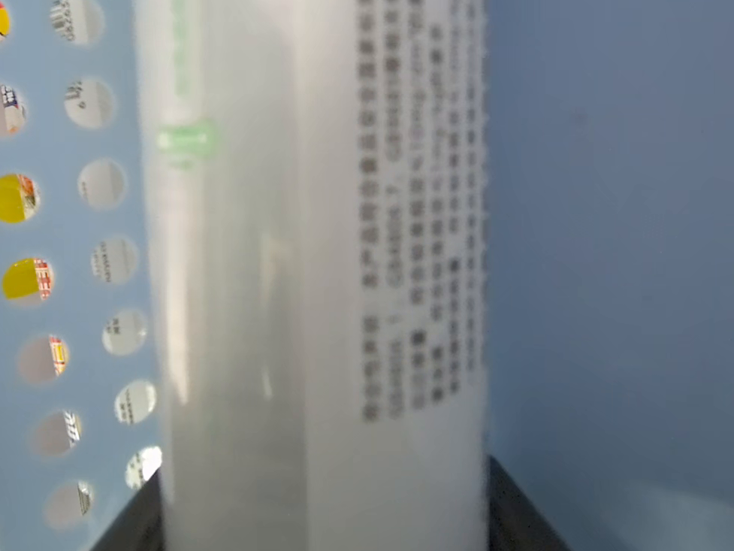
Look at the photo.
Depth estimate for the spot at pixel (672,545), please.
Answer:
9.2 cm
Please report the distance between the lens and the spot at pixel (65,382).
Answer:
10.1 cm
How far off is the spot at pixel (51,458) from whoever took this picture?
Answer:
10.4 cm
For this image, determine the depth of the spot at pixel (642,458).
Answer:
9.1 cm
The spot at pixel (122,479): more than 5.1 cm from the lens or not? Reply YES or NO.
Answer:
YES
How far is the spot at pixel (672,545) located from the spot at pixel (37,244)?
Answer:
12.1 cm
